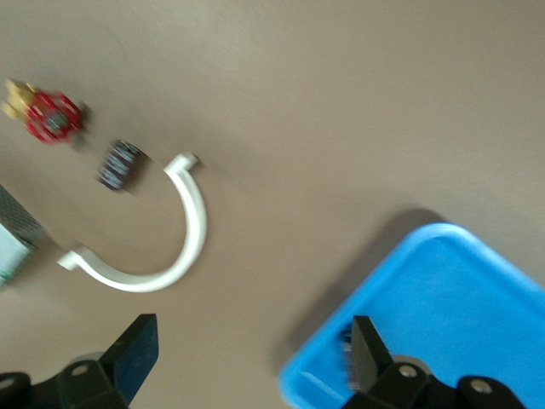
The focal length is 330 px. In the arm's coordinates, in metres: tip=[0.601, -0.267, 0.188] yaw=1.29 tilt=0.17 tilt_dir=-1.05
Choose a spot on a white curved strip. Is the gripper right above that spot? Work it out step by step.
White curved strip: at (82, 257)
Spot straight below the gripper: (287, 228)
Error right in the image ≈ -0.230 m
Error up in the image ≈ -0.033 m
Image right, in the arm's axes = (cos(yaw), sin(yaw)) = (cos(1.29), sin(1.29)) = (0.277, 0.961)
Image up, in the arm's axes = (-sin(yaw), cos(yaw)) = (-0.961, 0.277)
Move = error right · image right + error up · image up = -0.230 · (0.277, 0.961) + (-0.033) · (-0.961, 0.277) = (-0.032, -0.230) m
Target = tip + move = (0.601, -0.267) + (-0.032, -0.230) = (0.569, -0.497) m
Distance to move = √((-0.032)² + (-0.230)²) = 0.232 m
Lined up (within 0.02 m)? 0.232 ≥ 0.02, so no
